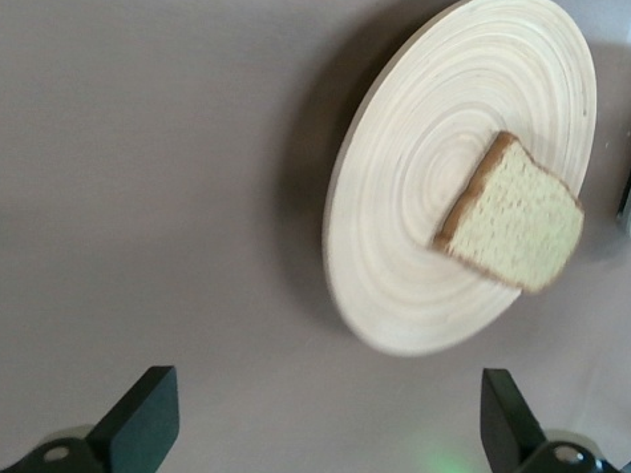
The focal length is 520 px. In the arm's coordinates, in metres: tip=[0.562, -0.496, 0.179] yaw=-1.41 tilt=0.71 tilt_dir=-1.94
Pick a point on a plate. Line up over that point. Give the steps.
Plate: pixel (500, 61)
Where the gripper would land: (156, 213)
Error right in the image: about 0.260 m
Error up in the image: about 0.061 m
Image right, in the arm's axes = (cos(yaw), sin(yaw)) = (cos(-1.41), sin(-1.41)) = (0.160, -0.987)
Image up, in the arm's axes = (-sin(yaw), cos(yaw)) = (0.987, 0.160)
Move = error right * image right + error up * image up = 0.260 * (0.160, -0.987) + 0.061 * (0.987, 0.160) = (0.102, -0.247) m
Target = tip + move = (0.562, -0.496) + (0.102, -0.247) = (0.664, -0.743) m
Length of the move = sqrt(0.102^2 + (-0.247)^2) = 0.267 m
Already lined up (within 0.02 m)? 0.267 >= 0.02, so no
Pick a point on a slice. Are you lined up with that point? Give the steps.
Slice: pixel (512, 227)
Where the gripper would land: (156, 213)
Error right in the image: about 0.284 m
Error up in the image: about -0.085 m
Image right, in the arm's axes = (cos(yaw), sin(yaw)) = (cos(-1.41), sin(-1.41)) = (0.160, -0.987)
Image up, in the arm's axes = (-sin(yaw), cos(yaw)) = (0.987, 0.160)
Move = error right * image right + error up * image up = 0.284 * (0.160, -0.987) + (-0.085) * (0.987, 0.160) = (-0.038, -0.294) m
Target = tip + move = (0.562, -0.496) + (-0.038, -0.294) = (0.524, -0.790) m
Length of the move = sqrt((-0.038)^2 + (-0.294)^2) = 0.296 m
Lined up (within 0.02 m)? 0.296 >= 0.02, so no
